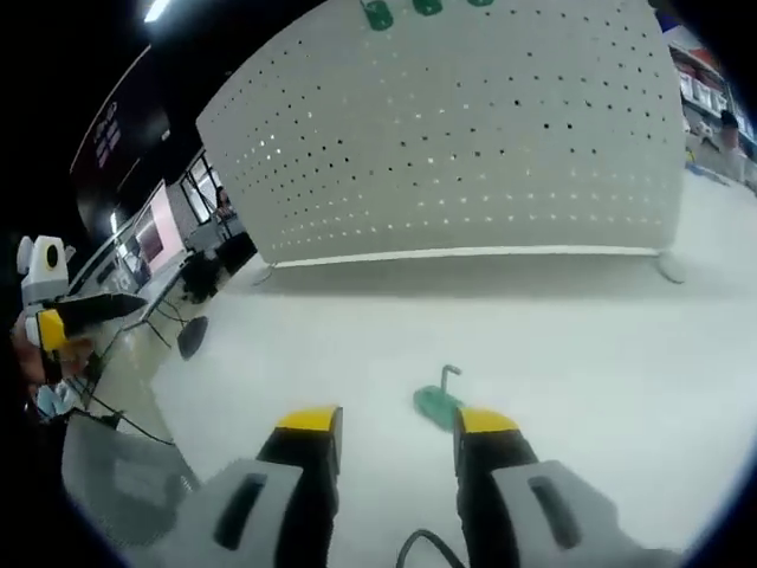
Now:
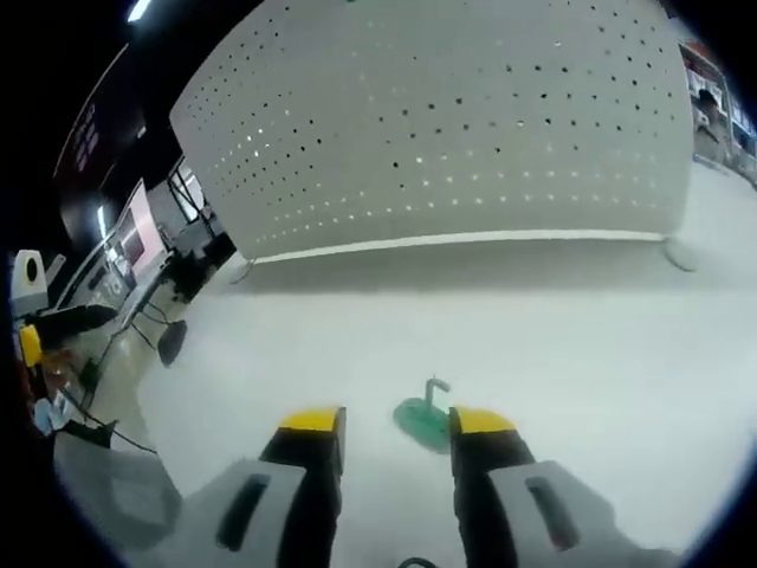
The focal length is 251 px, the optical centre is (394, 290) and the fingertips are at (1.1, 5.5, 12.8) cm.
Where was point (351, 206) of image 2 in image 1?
[371, 218]
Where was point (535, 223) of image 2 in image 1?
[537, 238]
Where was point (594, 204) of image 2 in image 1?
[591, 222]
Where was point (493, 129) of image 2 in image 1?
[503, 156]
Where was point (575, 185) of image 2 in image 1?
[574, 205]
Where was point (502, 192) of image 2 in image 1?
[509, 212]
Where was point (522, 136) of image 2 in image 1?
[527, 161]
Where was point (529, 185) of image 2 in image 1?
[533, 205]
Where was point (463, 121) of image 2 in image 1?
[475, 148]
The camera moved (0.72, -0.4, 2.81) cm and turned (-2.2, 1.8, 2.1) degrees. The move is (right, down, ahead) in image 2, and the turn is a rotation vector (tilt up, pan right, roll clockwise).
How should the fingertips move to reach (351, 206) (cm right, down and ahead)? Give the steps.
Match in image 1: (371, 218)
Lens distortion: small
Without the rotation = (371, 218) rotated by (2.2, -1.8, -2.1) degrees = (360, 208)
Disparity in x = 360 − 351 = 9 px, too small to triangulate
Depth ≈ 28.5 cm
Right of the camera ≈ -5.1 cm
Down from the camera ≈ -10.1 cm
Offset = (right, down, depth) − fingertips = (-5.1, -10.1, 28.5) − (1.1, 5.5, 12.8) = (-6.2, -15.6, 15.7) cm
Between the fingers? no
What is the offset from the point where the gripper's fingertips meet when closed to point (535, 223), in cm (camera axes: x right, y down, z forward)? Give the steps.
Match in image 1: (537, 238)
Lens distortion: too large to triangulate
Depth ≈ 22.6 cm
Right of the camera ≈ 14.7 cm
Down from the camera ≈ -7.1 cm
Offset = (right, down, depth) − fingertips = (14.7, -7.1, 22.6) − (1.1, 5.5, 12.8) = (13.6, -12.6, 9.8) cm
Between the fingers? no
